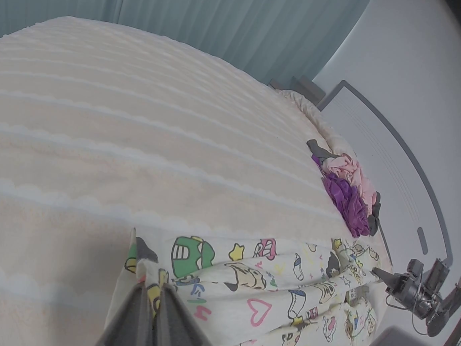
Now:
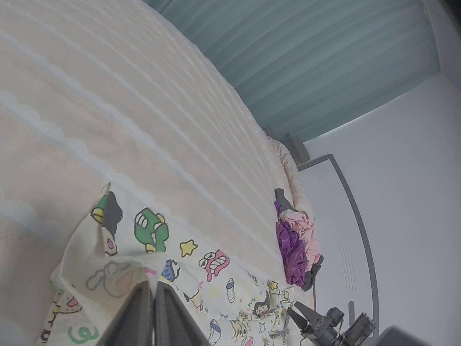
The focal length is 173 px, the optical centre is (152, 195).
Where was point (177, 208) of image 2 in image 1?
[214, 219]
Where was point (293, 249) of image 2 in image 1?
[348, 200]
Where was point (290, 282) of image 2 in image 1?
[356, 235]
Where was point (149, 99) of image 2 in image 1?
[141, 115]
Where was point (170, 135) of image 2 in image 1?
[178, 142]
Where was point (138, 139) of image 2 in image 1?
[147, 164]
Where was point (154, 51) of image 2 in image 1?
[127, 63]
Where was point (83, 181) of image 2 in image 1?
[107, 238]
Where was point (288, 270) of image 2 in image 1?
[350, 224]
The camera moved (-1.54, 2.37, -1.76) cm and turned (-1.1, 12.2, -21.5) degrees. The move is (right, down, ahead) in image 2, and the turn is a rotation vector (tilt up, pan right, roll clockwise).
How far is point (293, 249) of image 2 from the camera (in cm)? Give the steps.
Match in image 1: (348, 200)
Lens distortion: too large to triangulate
Depth by eye ≈ 45.9 cm
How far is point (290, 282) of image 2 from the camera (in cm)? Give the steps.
Match in image 1: (356, 235)
Lens distortion: too large to triangulate
Depth by eye ≈ 44.0 cm
